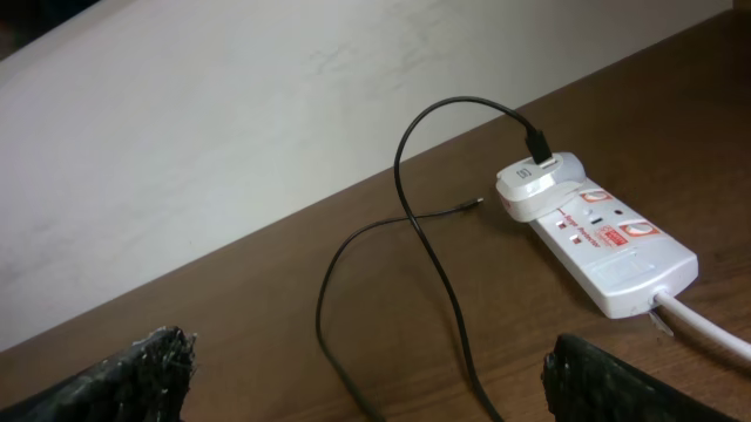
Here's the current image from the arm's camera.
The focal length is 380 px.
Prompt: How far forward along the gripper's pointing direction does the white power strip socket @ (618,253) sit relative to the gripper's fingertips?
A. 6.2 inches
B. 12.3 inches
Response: A.

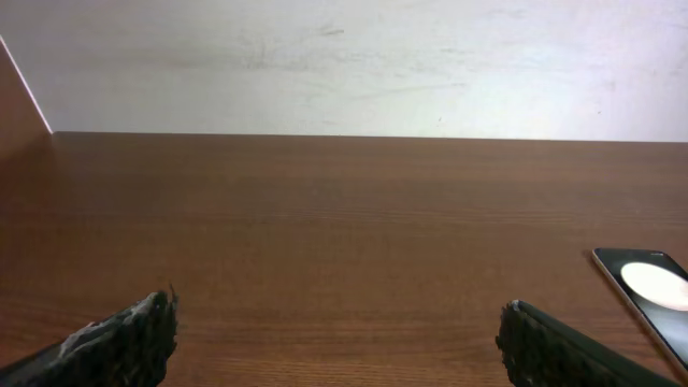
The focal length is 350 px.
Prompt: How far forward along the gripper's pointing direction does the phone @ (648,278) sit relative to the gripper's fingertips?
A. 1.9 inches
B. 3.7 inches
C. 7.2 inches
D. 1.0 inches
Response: C.

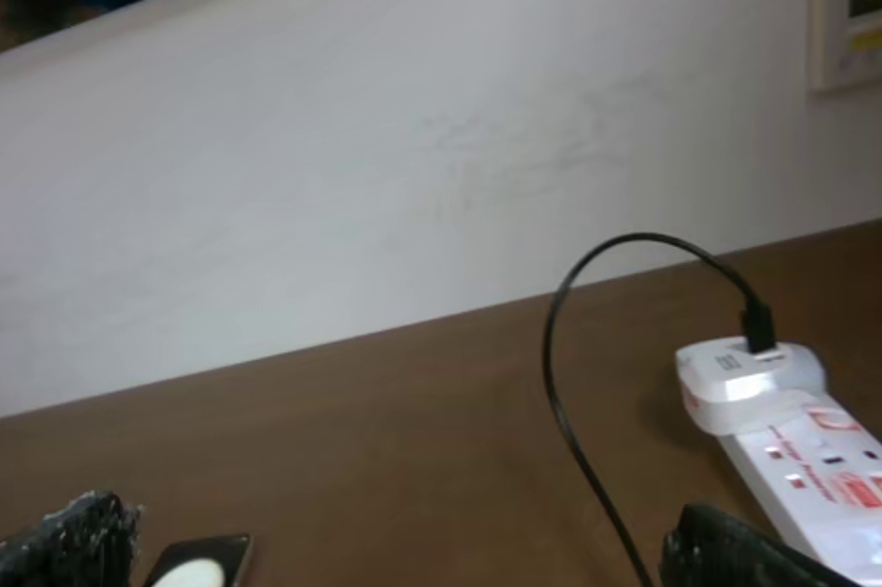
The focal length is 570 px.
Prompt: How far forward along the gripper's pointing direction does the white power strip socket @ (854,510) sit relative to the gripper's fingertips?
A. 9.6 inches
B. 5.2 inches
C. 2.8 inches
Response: B.

